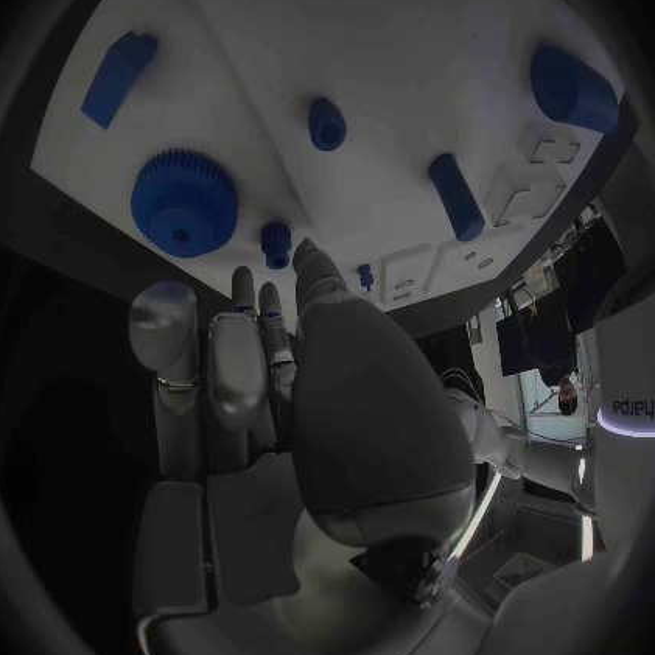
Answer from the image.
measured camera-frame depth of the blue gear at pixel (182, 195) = 7.9 cm.
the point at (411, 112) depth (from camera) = 7.0 cm.
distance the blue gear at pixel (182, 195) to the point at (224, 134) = 3.1 cm.
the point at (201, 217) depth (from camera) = 8.8 cm.
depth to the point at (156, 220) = 7.8 cm.
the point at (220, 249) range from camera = 14.2 cm.
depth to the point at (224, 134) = 7.4 cm.
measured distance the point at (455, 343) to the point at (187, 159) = 188.5 cm.
